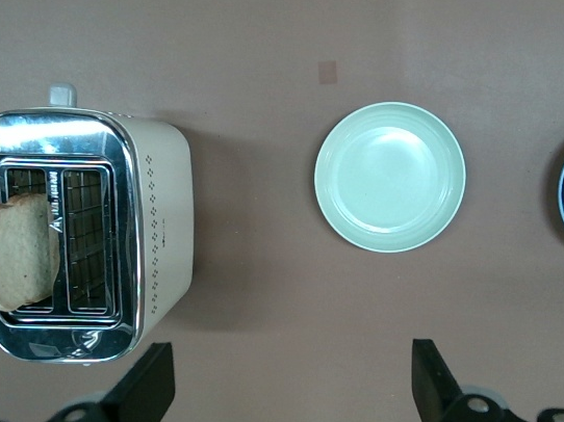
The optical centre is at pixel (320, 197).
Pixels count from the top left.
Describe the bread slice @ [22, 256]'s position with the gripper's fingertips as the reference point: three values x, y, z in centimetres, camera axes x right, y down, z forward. (-26.3, -0.9, 20.2)
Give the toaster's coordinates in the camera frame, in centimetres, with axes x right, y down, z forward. (-19.3, -2.4, 37.2)
